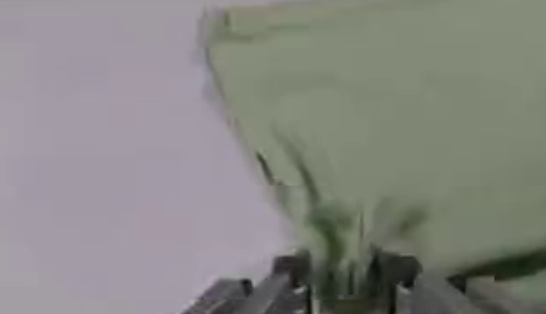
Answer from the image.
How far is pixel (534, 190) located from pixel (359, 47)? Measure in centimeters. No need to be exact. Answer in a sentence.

Pixel (359, 47) lies at a distance from pixel (534, 190) of about 17 cm.

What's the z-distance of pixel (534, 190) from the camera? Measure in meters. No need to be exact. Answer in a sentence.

Pixel (534, 190) sits 0.30 m from the camera.

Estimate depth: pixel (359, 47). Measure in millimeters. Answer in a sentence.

Along the camera's viewing axis, pixel (359, 47) is 426 mm out.

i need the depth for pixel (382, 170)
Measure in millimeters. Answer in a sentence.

The range from the camera to pixel (382, 170) is 328 mm.

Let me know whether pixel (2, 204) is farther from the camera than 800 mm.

no

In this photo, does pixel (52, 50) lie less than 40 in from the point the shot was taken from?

yes

